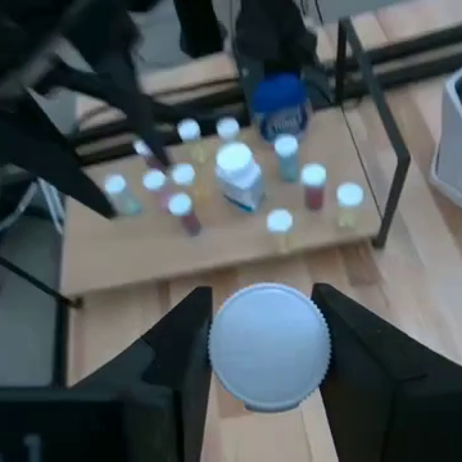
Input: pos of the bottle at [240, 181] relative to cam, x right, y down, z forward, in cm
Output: (2.4, -5.9, 46.4)
